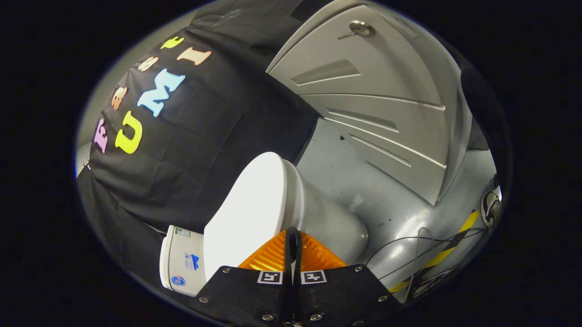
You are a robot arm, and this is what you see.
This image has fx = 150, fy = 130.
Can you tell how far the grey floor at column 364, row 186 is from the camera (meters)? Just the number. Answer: 0.519
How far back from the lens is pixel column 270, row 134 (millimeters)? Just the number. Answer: 1012
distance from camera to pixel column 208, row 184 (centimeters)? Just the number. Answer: 92.1
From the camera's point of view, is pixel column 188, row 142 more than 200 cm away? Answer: no
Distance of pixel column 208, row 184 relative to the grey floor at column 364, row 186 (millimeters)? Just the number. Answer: 962
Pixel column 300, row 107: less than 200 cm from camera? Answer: yes
